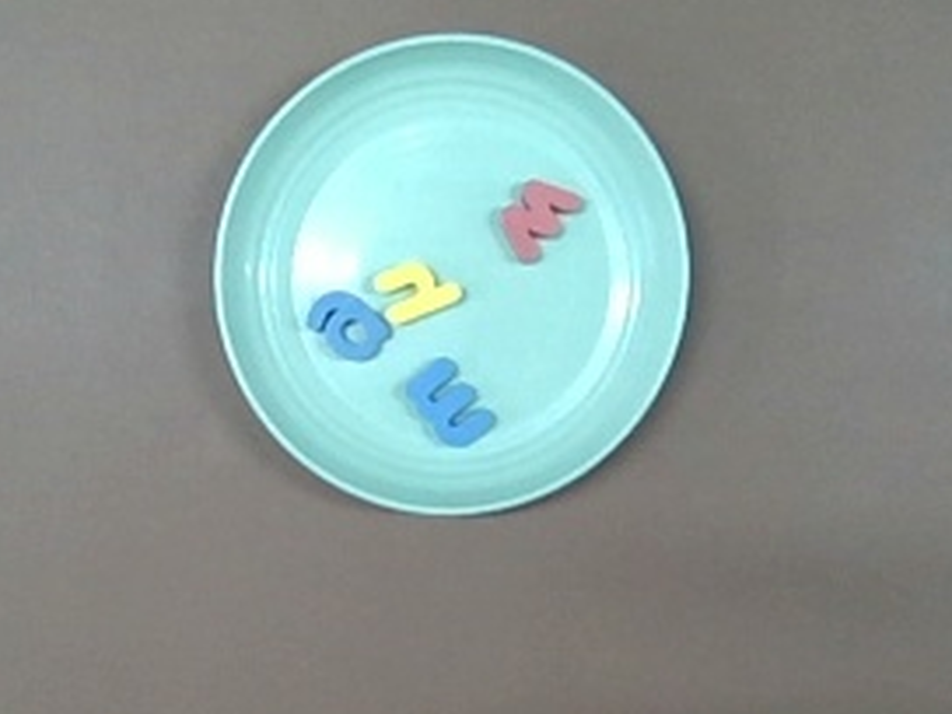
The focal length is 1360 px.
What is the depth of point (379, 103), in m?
0.57
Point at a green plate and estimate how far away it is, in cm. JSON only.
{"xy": [453, 253], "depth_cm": 58.8}
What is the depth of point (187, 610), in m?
0.62
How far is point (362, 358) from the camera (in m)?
0.59
